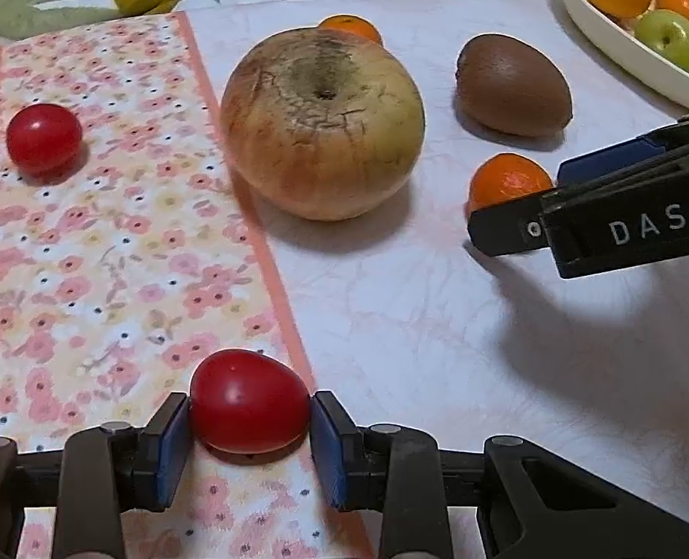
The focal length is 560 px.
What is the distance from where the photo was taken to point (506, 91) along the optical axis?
0.790 feet

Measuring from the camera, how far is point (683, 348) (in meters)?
0.210

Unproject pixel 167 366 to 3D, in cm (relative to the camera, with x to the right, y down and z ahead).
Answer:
(-5.6, 2.8, 17.0)

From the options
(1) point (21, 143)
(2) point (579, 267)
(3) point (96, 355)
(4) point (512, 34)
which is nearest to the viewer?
(2) point (579, 267)

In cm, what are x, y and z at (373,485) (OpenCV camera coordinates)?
(0.7, 4.2, 10.9)

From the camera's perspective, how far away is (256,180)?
0.184 m

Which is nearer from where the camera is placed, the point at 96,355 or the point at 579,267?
the point at 579,267

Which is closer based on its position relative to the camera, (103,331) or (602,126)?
(103,331)

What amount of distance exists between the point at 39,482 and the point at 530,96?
0.246m

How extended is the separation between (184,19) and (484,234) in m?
0.215

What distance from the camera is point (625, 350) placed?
8.03 inches

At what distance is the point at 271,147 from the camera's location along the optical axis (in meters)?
0.172

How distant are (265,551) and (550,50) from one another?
0.337 meters

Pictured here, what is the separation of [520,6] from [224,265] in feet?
1.035

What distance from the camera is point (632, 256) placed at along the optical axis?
13.0 cm

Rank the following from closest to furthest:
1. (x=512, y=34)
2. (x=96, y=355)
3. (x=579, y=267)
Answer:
(x=579, y=267) < (x=96, y=355) < (x=512, y=34)

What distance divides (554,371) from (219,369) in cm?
12.3

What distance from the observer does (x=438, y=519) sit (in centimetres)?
7.6

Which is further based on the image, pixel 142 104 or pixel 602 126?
pixel 602 126

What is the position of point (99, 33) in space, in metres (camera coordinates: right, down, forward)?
(-0.133, -0.140, 0.269)

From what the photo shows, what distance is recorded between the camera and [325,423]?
0.129 meters

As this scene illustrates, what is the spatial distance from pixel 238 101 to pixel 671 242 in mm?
138

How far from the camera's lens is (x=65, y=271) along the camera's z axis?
18.2 centimetres
